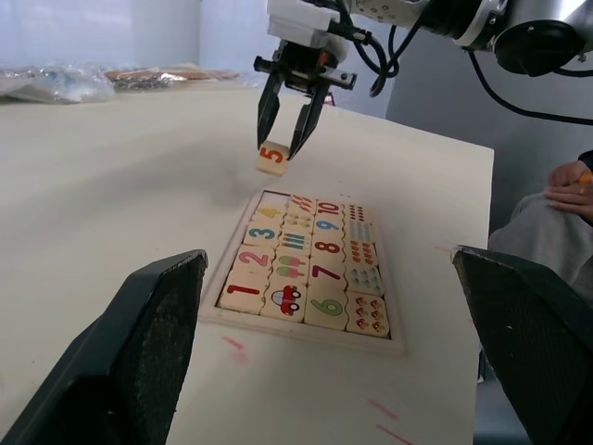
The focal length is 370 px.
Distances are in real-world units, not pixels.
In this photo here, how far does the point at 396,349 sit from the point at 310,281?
0.074 m

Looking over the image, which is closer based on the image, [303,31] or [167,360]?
[167,360]

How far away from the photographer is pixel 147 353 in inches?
2.51

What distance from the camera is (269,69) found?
1.111ft

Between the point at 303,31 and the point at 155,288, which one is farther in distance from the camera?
the point at 303,31

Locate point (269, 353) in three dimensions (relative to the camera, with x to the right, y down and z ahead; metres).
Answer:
(-0.015, 0.075, 0.204)

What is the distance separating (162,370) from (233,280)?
0.180m

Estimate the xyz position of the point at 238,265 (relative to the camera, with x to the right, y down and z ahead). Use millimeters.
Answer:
(-42, 33, 263)

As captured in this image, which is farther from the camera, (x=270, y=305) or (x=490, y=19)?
(x=490, y=19)

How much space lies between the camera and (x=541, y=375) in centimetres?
6.7

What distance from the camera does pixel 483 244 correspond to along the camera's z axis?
0.371 metres

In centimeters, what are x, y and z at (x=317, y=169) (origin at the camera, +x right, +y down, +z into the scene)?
(2.7, -6.5, 46.8)

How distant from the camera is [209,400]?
0.174 metres

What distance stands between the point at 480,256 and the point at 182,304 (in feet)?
0.239

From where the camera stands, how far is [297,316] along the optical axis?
229mm

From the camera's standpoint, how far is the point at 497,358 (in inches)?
3.15

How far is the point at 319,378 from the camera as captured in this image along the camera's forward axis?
0.196 m

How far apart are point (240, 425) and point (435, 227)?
0.949 ft

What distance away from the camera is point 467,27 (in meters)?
0.322

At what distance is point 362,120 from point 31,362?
27.89 inches

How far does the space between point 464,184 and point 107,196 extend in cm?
45.2

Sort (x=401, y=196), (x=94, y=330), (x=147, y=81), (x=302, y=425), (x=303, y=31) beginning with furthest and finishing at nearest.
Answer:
(x=147, y=81) > (x=401, y=196) > (x=303, y=31) > (x=302, y=425) > (x=94, y=330)

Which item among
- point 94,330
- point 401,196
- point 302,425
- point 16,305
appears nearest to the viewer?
point 94,330
